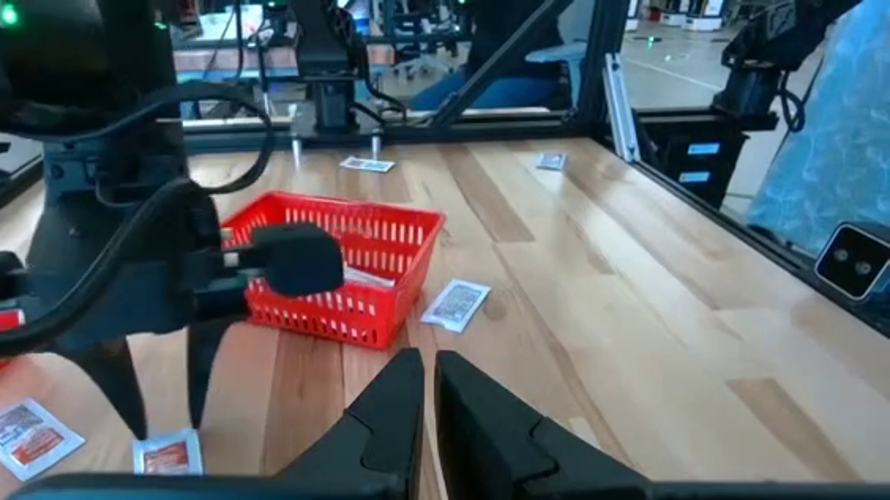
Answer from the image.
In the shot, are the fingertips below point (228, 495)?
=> No.
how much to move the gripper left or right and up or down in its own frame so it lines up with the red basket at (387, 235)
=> 0.5 inches to the left / 1.7 inches down.
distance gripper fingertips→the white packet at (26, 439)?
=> 10.8 inches.
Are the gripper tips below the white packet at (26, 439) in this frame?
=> No.
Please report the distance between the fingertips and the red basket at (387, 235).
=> 11.7 inches.
